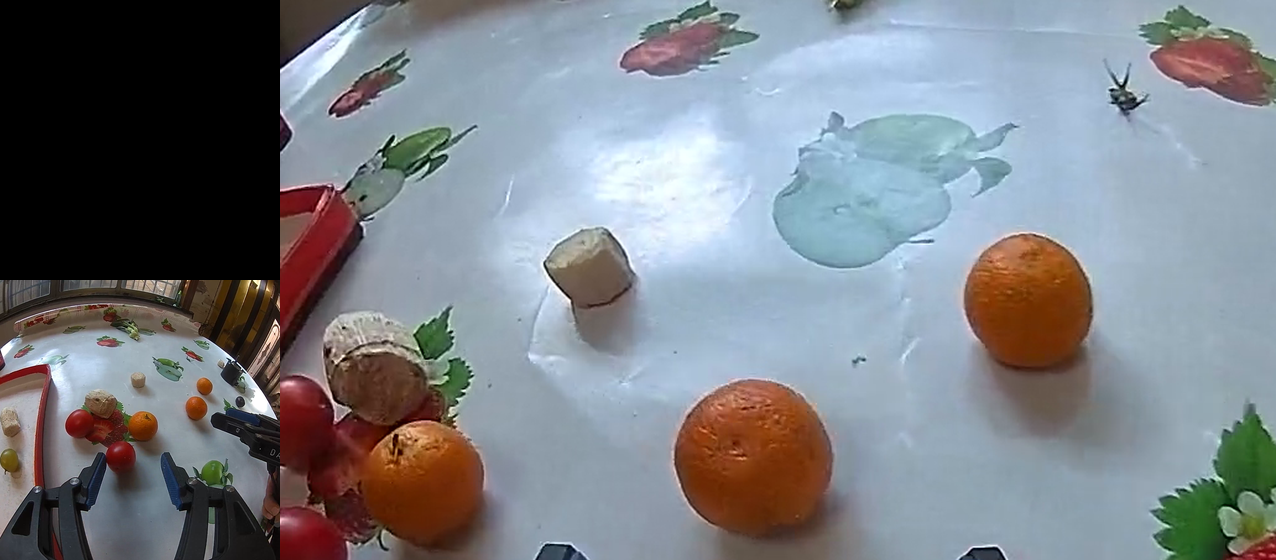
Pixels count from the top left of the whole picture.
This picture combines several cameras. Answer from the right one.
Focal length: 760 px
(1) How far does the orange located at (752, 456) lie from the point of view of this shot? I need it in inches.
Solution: 6.5 in
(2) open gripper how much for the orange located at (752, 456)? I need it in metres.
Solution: 0.037 m
